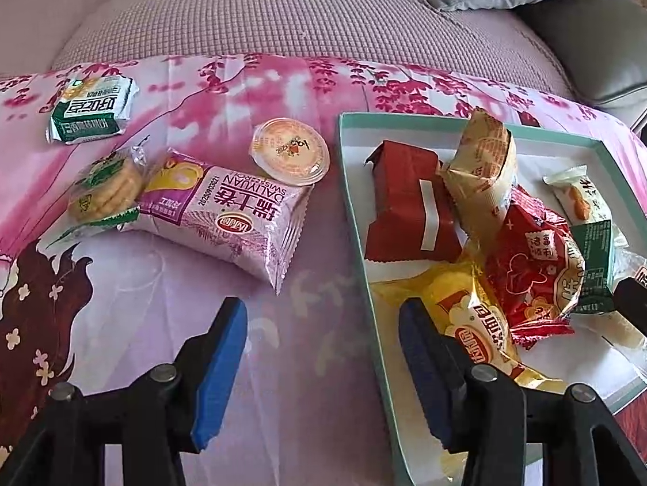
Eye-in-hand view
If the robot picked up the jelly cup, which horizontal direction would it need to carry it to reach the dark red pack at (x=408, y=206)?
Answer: right
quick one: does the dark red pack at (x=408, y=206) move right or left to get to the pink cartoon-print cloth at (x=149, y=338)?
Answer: left
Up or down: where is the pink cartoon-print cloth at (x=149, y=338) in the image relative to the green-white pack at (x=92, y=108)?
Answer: down
